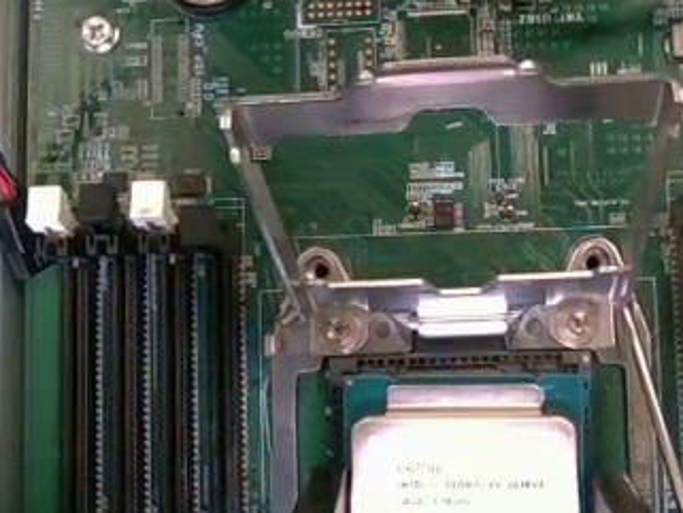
From the socket seen at (301, 424) to the green board seen at (424, 22) it is 8.7 cm.
Measured from the camera, the socket seen at (301, 424) is 16.9 cm away.
The distance of pixel (407, 18) from pixel (364, 169) is about 3.3 cm.
The green board seen at (424, 22) sits 17.6 cm from the camera.
A string stretched from pixel (128, 256) to pixel (330, 309) would measure 4.3 cm.
The range from the camera to pixel (330, 309) is 16.8 cm.
